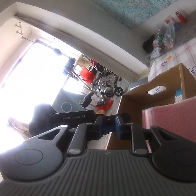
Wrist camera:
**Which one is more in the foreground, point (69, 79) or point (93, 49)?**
Point (93, 49).

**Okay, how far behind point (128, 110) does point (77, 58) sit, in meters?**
2.52 m.

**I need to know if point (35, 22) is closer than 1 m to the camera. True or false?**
False.

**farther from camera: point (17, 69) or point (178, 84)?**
Point (17, 69).

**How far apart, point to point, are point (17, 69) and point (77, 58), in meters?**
1.72 m.

